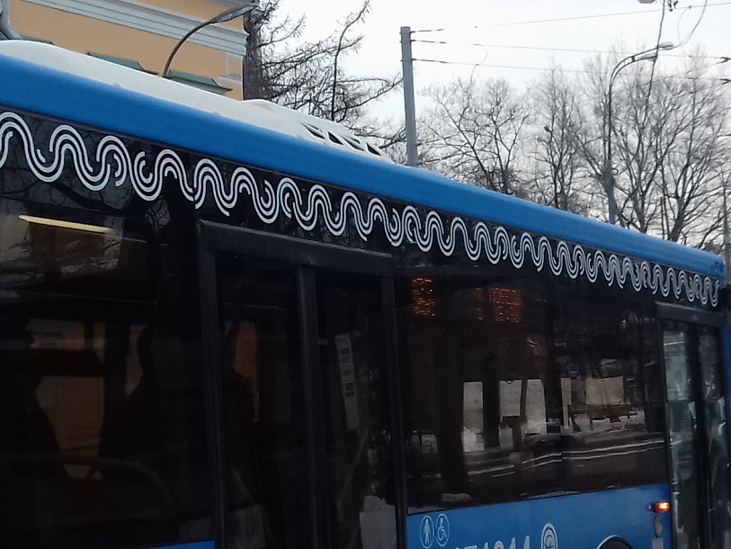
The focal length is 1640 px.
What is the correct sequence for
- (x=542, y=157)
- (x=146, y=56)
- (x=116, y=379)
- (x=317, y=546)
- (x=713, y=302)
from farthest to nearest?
(x=542, y=157)
(x=146, y=56)
(x=713, y=302)
(x=317, y=546)
(x=116, y=379)

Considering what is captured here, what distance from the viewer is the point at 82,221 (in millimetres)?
5028

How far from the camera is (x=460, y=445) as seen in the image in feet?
23.4

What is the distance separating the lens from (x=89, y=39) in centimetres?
2187

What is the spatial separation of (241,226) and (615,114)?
57329 millimetres

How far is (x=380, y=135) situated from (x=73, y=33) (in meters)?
25.3

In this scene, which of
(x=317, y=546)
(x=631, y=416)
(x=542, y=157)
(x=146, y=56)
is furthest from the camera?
(x=542, y=157)

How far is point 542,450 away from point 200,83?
1502cm

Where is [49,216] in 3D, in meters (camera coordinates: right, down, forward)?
(-0.91, -0.17, 4.90)

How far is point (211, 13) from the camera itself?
24053 millimetres

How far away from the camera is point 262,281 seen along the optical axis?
586 centimetres

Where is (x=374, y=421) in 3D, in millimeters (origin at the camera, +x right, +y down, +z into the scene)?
(38, 582, 6505)

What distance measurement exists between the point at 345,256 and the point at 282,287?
495 mm

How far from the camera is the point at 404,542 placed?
6.58 meters

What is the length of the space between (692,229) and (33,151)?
62.6m

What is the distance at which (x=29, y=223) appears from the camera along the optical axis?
15.8 feet

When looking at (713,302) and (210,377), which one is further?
(713,302)

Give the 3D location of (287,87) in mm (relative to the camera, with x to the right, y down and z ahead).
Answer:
(-2070, -5037, 45044)

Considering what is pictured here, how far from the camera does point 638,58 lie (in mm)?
33700

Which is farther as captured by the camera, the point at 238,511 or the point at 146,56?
the point at 146,56

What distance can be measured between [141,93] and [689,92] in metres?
57.1

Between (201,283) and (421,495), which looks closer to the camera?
(201,283)

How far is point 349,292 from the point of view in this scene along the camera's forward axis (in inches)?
253
